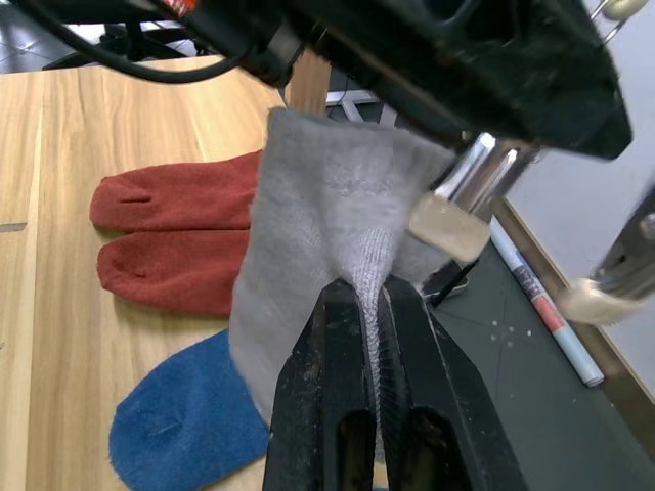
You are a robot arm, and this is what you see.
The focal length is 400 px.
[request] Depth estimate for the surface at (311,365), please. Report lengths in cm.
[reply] 6.7 centimeters
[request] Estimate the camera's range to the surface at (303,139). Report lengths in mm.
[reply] 102 millimeters
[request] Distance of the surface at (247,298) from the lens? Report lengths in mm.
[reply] 145 millimeters
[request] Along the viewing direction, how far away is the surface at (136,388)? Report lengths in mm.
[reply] 246 millimeters
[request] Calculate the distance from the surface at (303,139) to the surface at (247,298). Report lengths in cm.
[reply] 6.7 centimeters
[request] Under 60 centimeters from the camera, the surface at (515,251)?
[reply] no
